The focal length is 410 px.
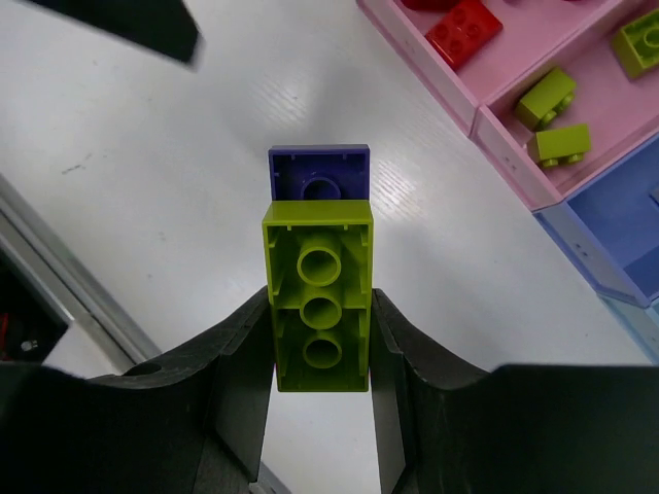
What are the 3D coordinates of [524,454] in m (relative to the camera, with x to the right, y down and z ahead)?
(0.014, 0.016, 0.031)

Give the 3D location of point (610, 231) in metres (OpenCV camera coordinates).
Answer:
(0.196, -0.009, 0.289)

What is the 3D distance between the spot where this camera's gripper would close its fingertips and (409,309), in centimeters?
19.1

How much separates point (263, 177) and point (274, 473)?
0.863 ft

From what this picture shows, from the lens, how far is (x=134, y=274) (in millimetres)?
389

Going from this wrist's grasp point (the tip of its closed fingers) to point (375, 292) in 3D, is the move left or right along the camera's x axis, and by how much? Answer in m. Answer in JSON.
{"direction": "right", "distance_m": 0.018}

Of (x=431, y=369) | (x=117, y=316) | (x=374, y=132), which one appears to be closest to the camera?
(x=431, y=369)

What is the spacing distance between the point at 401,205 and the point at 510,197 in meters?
0.083

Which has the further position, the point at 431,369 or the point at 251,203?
the point at 251,203

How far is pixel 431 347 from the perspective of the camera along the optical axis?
90 mm

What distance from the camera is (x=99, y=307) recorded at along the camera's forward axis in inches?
15.72

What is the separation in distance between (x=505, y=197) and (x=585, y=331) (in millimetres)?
116

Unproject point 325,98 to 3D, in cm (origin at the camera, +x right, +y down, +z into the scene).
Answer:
(-1.1, -12.4, 34.2)

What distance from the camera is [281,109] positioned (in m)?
0.351

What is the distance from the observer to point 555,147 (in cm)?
26.9

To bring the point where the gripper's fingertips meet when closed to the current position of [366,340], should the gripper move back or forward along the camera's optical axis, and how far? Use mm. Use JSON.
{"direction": "back", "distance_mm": 20}

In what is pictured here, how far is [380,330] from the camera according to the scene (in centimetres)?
10.1

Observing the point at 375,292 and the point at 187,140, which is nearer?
the point at 375,292

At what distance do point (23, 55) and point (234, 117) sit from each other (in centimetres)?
25.7

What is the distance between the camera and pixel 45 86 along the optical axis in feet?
1.352

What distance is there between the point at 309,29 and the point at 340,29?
0.090 ft

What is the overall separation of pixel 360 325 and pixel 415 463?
0.067 meters

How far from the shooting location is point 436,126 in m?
0.321

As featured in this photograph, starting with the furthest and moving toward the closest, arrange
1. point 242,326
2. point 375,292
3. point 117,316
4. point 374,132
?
point 117,316 > point 374,132 > point 375,292 > point 242,326

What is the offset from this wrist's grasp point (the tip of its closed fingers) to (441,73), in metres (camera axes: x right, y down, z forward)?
(0.072, -0.129, 0.109)

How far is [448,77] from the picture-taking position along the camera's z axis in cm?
25.0
